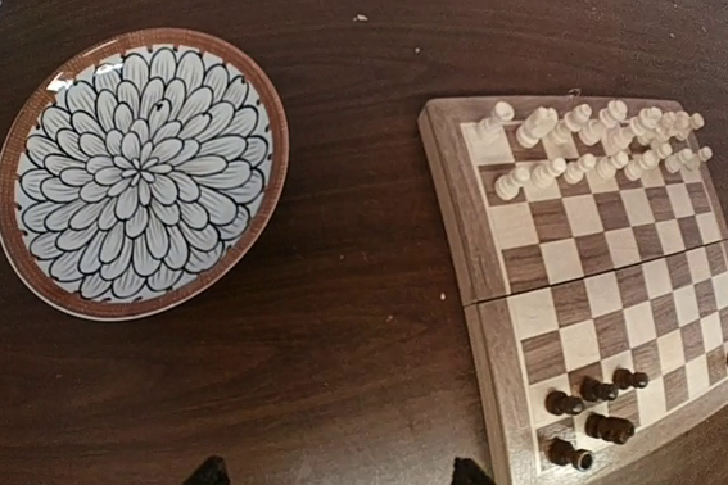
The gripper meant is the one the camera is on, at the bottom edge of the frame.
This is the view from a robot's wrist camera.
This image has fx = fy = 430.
end effector tip to the round petal-patterned plate @ (x=140, y=171) distance: 9.8 in
fingertips → the chessboard @ (x=595, y=280): 9.9 in
the dark brown chessman @ (x=614, y=430) axial distance ahead of gripper: 3.6 in
the dark brown chessman @ (x=614, y=430) sideways correction: Right: 6.7 in
